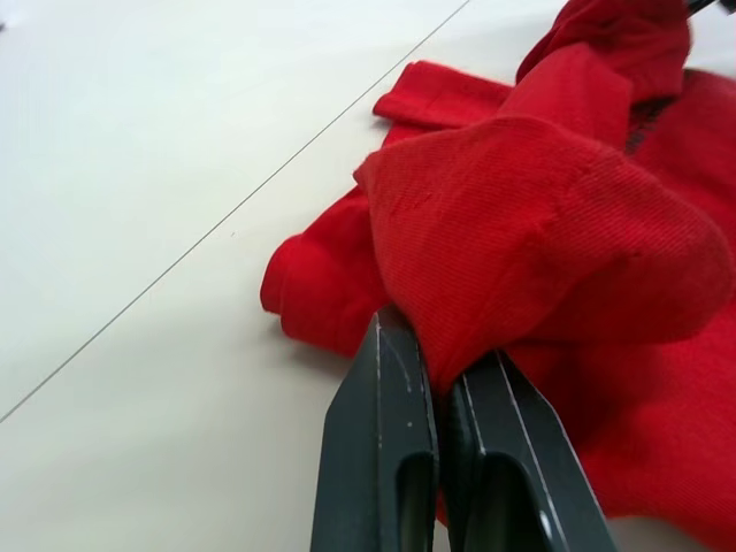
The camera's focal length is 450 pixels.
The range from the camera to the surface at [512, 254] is 65 mm.
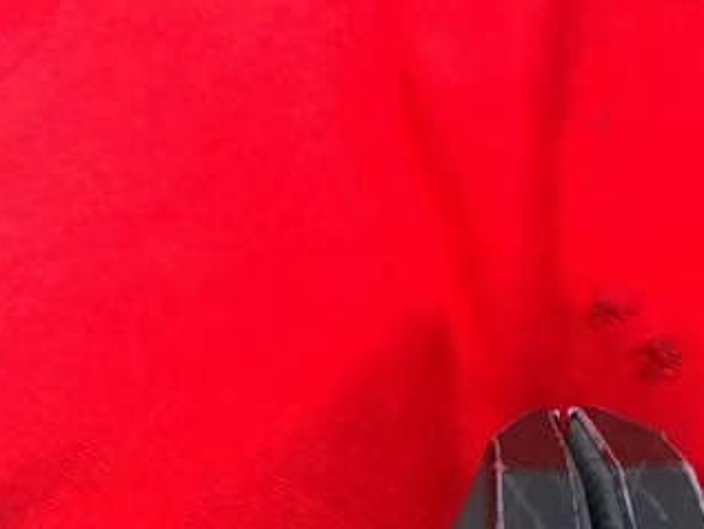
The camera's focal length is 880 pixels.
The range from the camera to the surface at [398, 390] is 99 mm.
